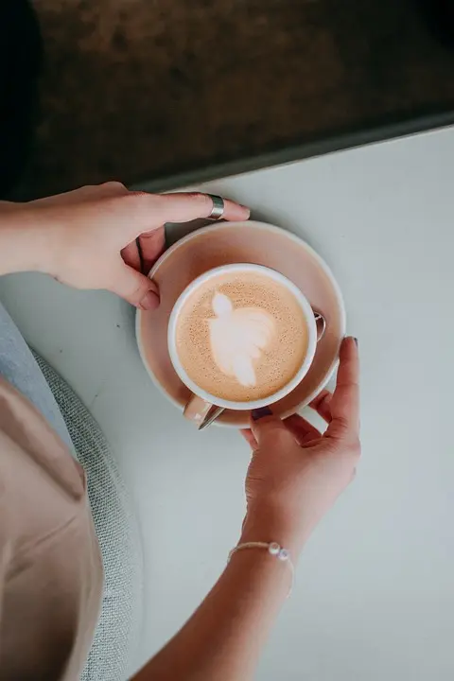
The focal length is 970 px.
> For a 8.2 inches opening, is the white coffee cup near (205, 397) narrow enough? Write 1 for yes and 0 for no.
1
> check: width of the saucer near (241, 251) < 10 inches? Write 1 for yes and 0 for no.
1
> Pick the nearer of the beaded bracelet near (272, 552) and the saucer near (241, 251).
The beaded bracelet.
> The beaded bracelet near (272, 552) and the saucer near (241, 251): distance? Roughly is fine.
10 inches.
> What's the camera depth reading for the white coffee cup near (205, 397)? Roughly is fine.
29 inches.
